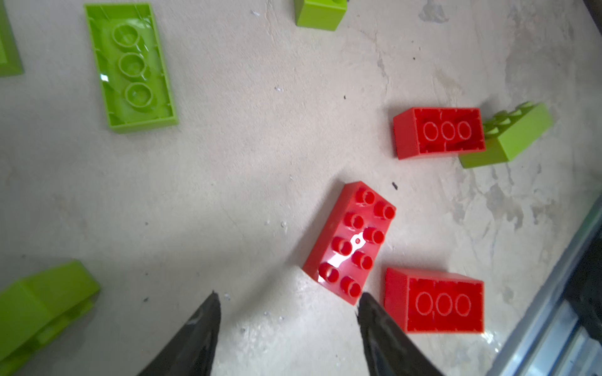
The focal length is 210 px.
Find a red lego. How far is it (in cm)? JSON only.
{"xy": [339, 263], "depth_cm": 12.6}
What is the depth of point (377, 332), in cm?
7.2
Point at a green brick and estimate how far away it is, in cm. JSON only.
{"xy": [318, 13], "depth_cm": 14.5}
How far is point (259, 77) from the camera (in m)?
0.144
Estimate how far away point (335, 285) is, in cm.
12.3
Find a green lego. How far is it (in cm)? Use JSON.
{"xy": [122, 25], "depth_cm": 11.4}
